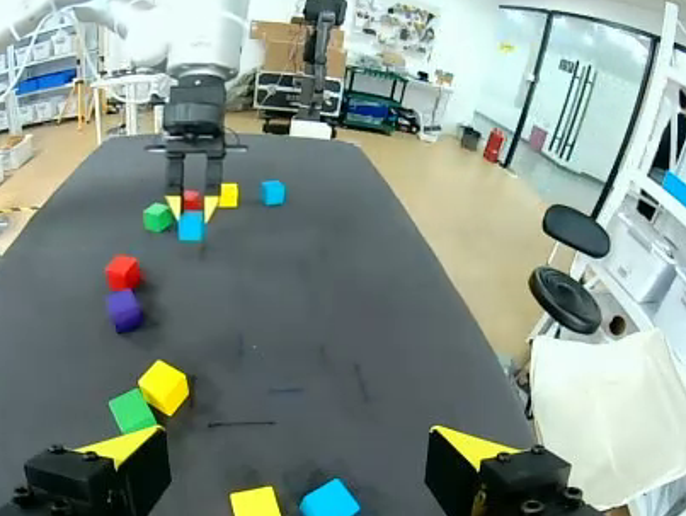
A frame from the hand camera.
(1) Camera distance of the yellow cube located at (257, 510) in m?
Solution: 0.19
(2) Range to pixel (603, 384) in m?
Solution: 0.85
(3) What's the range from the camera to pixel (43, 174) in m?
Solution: 2.11
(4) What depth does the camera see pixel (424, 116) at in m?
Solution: 4.52
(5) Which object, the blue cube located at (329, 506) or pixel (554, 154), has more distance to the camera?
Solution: pixel (554, 154)
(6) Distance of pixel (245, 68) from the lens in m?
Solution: 3.62
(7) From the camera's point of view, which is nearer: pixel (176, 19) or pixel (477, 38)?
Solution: pixel (176, 19)
